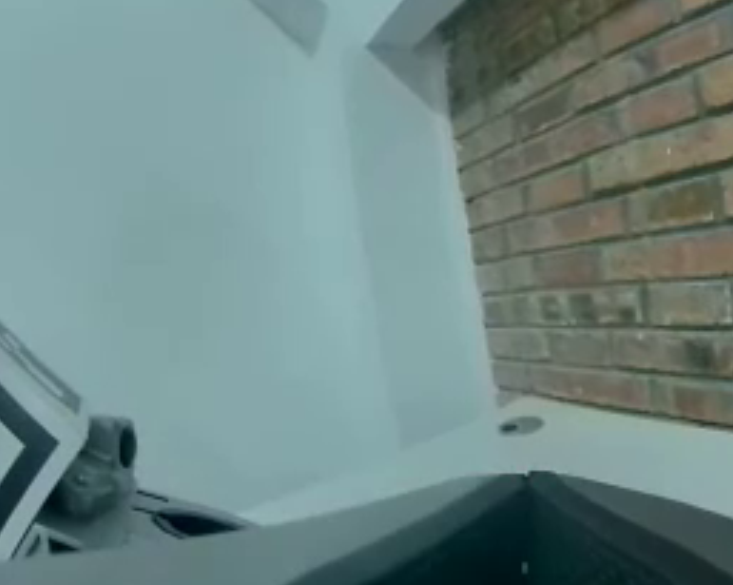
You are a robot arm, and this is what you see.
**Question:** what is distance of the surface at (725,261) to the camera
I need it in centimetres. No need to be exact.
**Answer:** 33 cm

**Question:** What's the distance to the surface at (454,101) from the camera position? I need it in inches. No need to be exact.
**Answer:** 29 in

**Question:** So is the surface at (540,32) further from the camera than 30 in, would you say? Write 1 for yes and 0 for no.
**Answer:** 0

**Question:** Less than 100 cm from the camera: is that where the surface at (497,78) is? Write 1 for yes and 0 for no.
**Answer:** 1

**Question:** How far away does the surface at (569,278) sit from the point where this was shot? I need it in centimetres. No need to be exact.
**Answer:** 55 cm

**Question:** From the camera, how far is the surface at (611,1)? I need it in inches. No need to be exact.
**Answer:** 16 in

